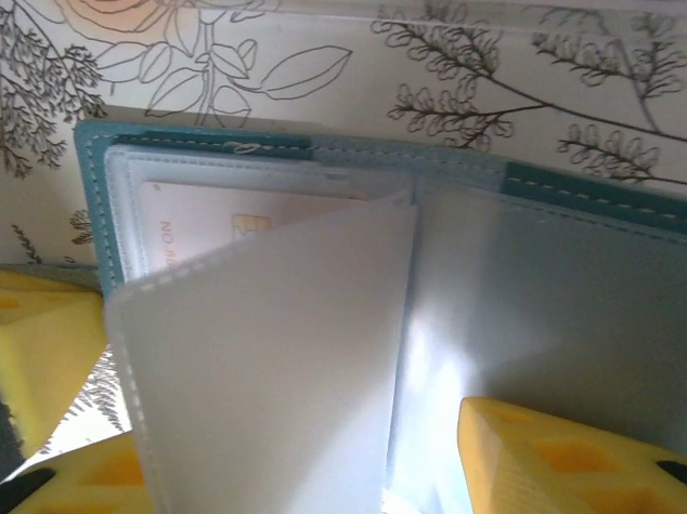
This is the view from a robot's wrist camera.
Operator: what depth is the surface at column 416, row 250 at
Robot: about 9.4 centimetres
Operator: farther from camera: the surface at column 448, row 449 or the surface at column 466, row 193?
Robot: the surface at column 448, row 449
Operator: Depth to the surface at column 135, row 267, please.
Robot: about 11.1 centimetres
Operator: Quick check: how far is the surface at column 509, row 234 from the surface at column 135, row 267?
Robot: about 9.2 centimetres
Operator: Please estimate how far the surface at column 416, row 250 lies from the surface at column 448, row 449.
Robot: about 5.5 centimetres
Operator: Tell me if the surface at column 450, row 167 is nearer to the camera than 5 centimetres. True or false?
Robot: false
